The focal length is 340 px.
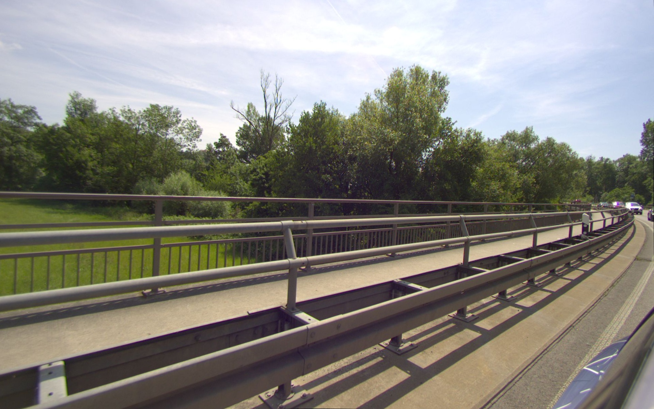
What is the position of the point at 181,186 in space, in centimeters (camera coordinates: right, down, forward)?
(-1980, -196, 4752)

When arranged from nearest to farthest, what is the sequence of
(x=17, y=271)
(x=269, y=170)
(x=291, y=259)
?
(x=17, y=271) → (x=291, y=259) → (x=269, y=170)

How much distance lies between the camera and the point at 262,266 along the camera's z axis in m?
26.1

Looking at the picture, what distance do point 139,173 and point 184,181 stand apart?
577 inches

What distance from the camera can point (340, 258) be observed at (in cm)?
2406

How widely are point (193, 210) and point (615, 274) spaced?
46.4 m

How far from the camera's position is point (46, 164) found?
68.1m

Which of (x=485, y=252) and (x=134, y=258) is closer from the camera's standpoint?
(x=485, y=252)

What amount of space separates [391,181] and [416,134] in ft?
15.6

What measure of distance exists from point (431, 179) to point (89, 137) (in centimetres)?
6799

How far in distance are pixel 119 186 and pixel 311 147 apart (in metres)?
54.7

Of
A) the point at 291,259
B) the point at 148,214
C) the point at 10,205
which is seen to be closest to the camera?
the point at 291,259

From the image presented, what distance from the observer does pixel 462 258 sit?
761 centimetres

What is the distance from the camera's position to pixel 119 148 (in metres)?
59.9

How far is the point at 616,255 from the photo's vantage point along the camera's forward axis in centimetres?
944

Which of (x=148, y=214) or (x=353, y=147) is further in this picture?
(x=148, y=214)

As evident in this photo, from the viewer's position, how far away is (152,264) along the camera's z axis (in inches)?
888

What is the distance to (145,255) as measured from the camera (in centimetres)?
2441

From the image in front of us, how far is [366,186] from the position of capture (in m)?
26.6

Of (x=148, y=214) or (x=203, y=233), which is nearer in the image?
(x=203, y=233)

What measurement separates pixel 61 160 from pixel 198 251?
46.1 metres

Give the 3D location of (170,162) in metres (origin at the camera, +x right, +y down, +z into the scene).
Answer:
(-26.68, -6.37, 59.29)

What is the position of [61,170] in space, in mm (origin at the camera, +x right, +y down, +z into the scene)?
(-44902, -4923, 58076)
